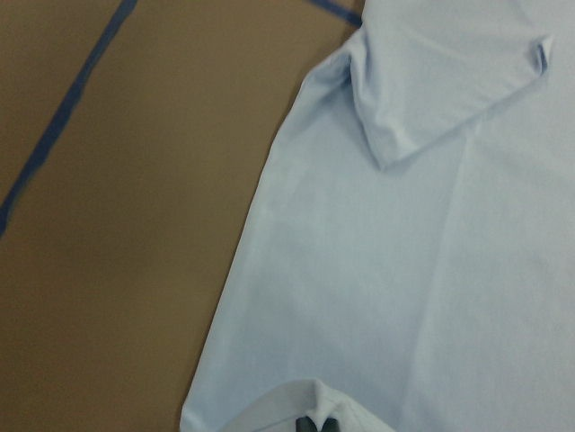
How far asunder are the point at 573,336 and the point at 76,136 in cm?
37.7

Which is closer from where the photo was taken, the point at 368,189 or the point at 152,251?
the point at 152,251

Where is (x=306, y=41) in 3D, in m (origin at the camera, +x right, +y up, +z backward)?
(0.014, 0.130, -0.308)

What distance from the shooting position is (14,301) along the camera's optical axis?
0.257 m

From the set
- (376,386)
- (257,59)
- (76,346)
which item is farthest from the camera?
(257,59)

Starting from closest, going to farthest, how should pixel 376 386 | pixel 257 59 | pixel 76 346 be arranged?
pixel 76 346 < pixel 376 386 < pixel 257 59

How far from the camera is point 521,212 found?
1.024 feet

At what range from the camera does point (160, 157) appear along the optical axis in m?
0.282

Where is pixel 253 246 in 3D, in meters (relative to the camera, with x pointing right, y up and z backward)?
(-0.023, -0.019, -0.283)

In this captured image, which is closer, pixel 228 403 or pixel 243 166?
pixel 228 403

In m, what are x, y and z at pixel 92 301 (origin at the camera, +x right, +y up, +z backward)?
(-0.124, -0.052, -0.264)

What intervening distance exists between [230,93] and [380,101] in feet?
0.361

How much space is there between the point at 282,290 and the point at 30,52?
0.232 metres

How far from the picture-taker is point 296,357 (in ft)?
0.904

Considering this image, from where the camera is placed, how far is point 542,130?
12.75 inches

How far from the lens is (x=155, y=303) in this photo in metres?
0.268

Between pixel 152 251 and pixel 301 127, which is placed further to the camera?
pixel 301 127

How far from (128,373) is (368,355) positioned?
0.510ft

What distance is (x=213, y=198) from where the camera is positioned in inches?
11.18

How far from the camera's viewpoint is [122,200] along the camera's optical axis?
10.82 inches

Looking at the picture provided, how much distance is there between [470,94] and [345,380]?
0.230m

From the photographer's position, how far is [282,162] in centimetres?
29.4

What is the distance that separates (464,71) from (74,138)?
288 millimetres
